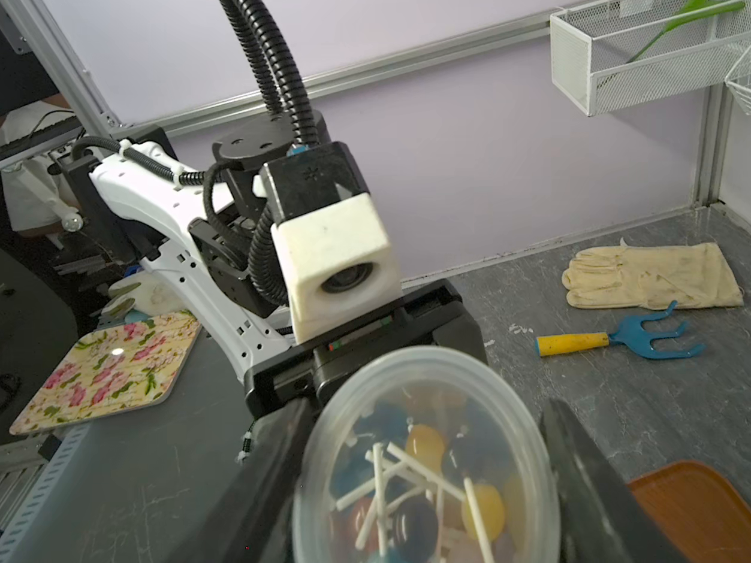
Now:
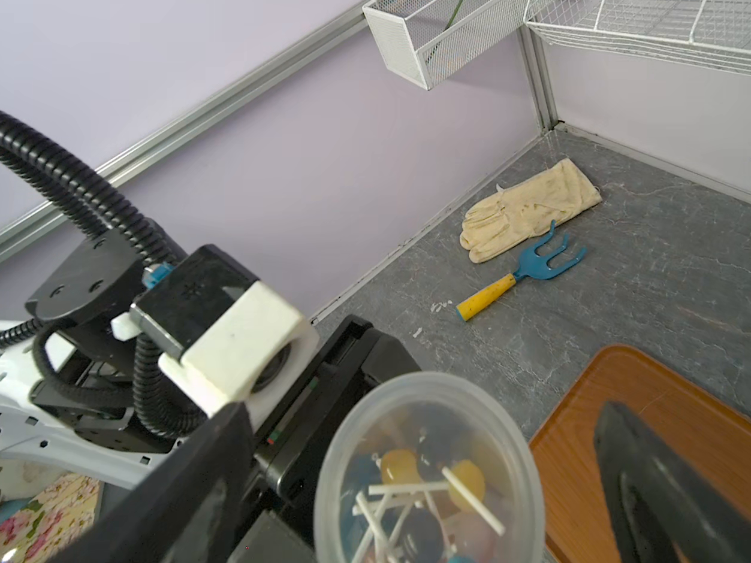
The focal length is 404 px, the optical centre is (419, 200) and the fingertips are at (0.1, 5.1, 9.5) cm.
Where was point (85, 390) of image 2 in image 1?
[231, 232]
